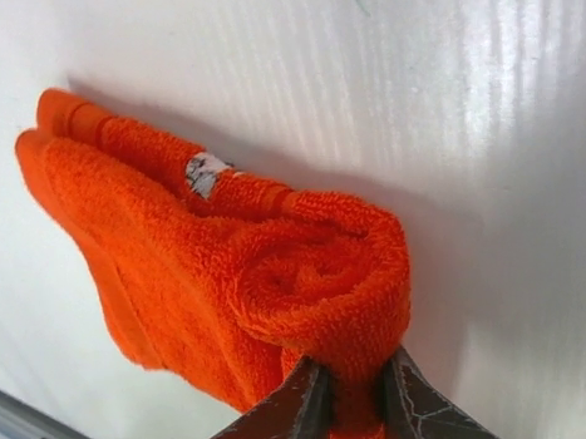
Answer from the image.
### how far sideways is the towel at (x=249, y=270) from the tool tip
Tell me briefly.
Roughly 3 cm left for the towel.

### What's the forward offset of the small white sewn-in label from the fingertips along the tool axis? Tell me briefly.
5 cm along the approach axis.

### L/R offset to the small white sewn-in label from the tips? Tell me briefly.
My estimate is 4 cm left.

